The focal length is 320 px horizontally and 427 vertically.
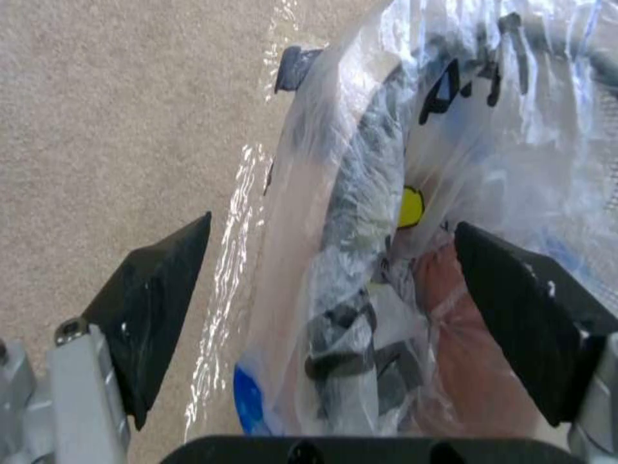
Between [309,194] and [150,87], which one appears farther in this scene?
[150,87]

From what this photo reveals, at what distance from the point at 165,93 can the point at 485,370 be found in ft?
1.338

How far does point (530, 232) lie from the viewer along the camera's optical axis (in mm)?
217

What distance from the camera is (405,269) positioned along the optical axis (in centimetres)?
28.3

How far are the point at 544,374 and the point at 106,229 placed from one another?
382 millimetres

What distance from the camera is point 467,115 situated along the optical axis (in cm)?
16.4

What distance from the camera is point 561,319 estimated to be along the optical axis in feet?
0.260

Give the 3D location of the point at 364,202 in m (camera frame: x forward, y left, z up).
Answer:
(0.120, -0.021, 0.008)

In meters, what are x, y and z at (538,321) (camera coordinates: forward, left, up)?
(0.087, -0.064, -0.019)

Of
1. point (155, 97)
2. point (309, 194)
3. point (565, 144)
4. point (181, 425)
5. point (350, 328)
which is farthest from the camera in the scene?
point (155, 97)

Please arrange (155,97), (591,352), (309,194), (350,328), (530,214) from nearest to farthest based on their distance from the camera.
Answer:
(591,352)
(350,328)
(309,194)
(530,214)
(155,97)

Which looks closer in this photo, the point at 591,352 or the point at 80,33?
the point at 591,352

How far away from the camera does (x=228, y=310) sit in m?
0.353

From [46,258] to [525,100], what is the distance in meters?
0.419

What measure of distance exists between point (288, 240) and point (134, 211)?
279mm

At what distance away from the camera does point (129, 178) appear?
352 mm

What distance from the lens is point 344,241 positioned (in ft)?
0.375

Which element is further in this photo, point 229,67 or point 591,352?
point 229,67

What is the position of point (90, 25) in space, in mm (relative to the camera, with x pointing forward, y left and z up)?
(366, 257, 181)

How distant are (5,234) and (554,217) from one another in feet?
1.578

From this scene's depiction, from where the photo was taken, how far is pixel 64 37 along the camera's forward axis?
35.8 cm

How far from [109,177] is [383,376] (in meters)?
0.330

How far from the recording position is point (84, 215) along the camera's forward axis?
0.336 metres
